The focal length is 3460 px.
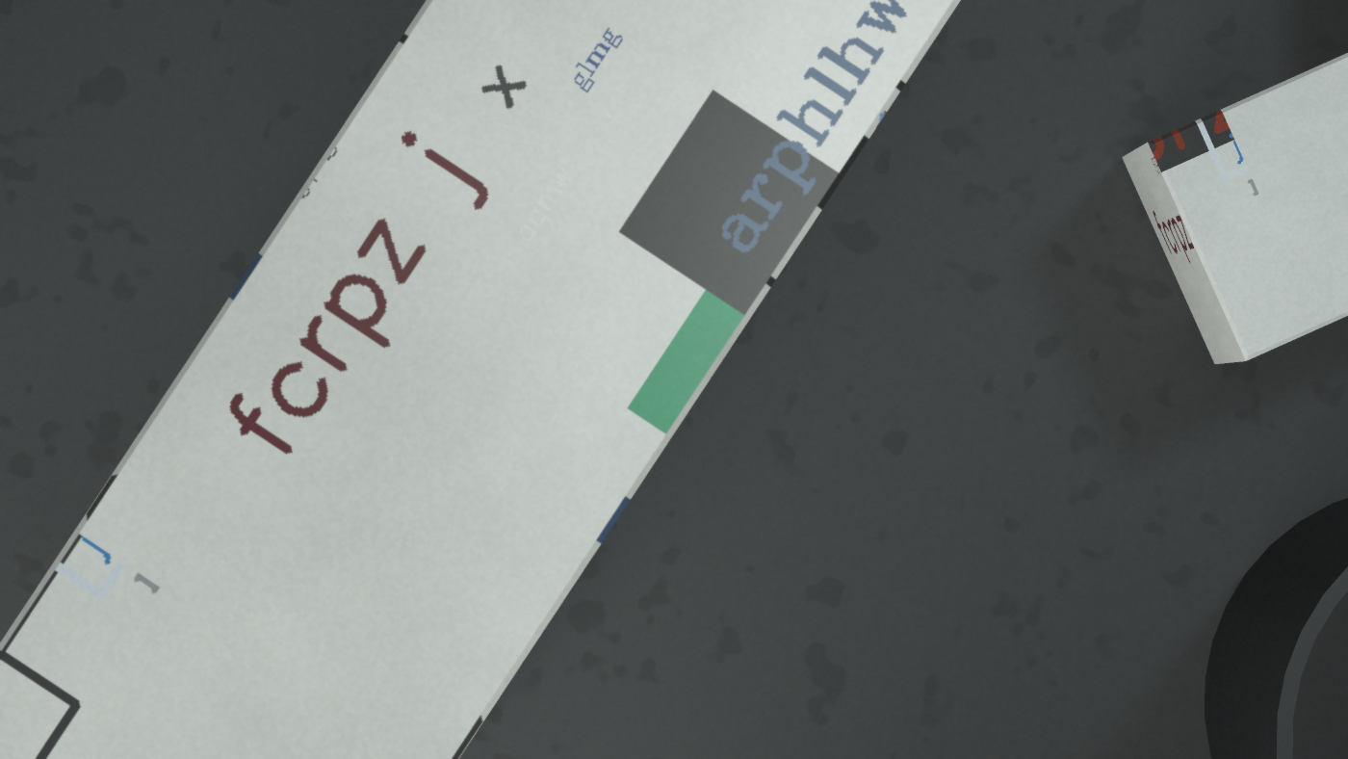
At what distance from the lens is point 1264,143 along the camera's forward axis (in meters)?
0.687

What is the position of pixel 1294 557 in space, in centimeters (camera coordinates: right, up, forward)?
(12.4, -3.6, 69.4)

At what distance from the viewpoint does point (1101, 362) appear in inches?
28.68

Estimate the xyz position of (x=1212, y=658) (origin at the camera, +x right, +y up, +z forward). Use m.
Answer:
(0.113, -0.058, 0.723)

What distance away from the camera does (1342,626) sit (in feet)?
2.375

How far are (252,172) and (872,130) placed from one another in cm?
31.0

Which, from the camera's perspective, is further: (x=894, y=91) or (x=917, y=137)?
(x=917, y=137)

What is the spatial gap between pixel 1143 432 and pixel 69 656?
1.111 feet

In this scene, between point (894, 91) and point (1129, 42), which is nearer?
point (894, 91)

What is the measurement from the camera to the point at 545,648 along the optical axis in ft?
2.389

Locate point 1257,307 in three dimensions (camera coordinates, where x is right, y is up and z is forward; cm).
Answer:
(11.6, 1.4, 68.7)

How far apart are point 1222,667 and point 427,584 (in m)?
0.307

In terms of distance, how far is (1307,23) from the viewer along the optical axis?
2.393 ft

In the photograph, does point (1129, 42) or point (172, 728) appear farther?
point (1129, 42)

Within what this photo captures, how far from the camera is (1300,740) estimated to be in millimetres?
724

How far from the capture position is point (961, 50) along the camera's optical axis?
72.9cm

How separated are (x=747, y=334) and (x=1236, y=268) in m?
0.106

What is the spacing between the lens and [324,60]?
28.72 inches

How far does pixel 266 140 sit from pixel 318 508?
11.81 inches

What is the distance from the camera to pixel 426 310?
440 mm

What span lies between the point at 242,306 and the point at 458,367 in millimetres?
29
